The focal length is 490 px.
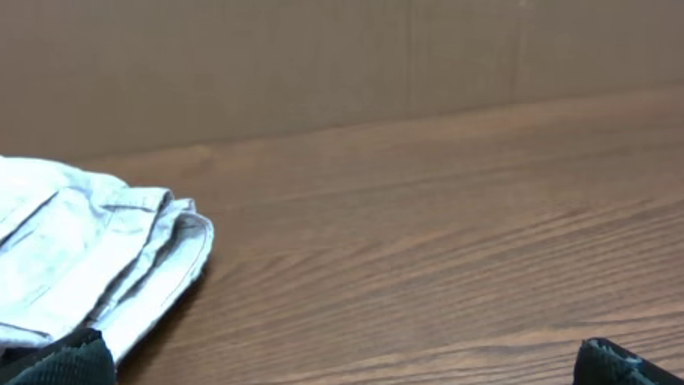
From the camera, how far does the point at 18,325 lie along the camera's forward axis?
11.36 inches

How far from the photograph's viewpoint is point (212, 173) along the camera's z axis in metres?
0.543

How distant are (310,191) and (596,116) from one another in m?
0.379

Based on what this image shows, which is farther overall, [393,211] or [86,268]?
[393,211]

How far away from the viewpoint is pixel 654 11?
0.630 meters

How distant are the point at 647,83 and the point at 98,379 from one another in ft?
2.565

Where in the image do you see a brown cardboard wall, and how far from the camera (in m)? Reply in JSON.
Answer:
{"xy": [311, 15], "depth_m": 0.563}

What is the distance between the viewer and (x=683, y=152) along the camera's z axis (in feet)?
1.673

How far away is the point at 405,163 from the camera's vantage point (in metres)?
0.533

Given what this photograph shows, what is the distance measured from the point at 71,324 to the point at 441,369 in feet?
0.750

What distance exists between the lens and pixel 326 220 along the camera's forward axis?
44.6cm

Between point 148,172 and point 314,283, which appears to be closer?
point 314,283

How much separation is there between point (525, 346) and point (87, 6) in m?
0.536

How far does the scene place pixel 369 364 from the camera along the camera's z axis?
0.304 m

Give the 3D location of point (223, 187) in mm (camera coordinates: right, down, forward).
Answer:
(-124, -6, 514)

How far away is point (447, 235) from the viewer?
0.415 metres

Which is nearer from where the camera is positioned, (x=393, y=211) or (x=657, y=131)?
(x=393, y=211)

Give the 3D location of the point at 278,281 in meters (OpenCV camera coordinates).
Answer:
(-0.049, 0.069, 0.378)
